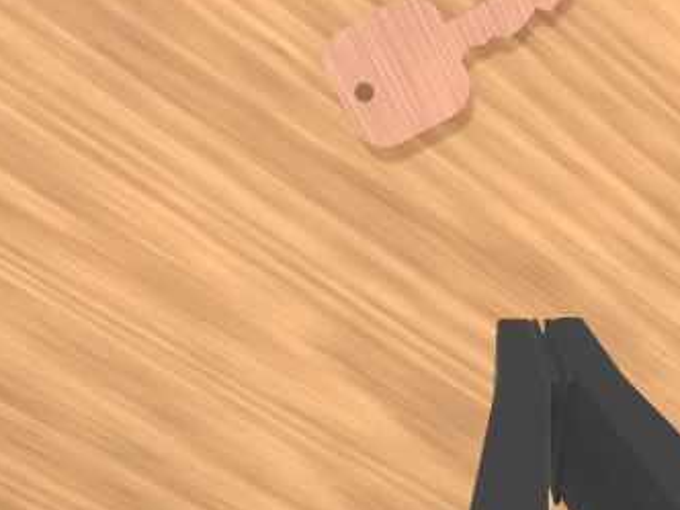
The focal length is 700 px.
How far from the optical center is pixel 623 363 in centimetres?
16.6

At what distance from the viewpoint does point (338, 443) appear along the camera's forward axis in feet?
0.589

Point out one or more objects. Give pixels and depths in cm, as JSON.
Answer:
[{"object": "key", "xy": [425, 56], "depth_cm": 14.2}]

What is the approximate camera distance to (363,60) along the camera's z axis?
143 mm

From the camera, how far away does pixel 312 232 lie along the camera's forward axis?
6.31 inches

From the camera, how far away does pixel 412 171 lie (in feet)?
0.504

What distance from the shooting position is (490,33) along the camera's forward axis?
0.459 feet

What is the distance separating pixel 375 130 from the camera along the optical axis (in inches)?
5.83

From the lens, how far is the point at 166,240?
0.537 ft
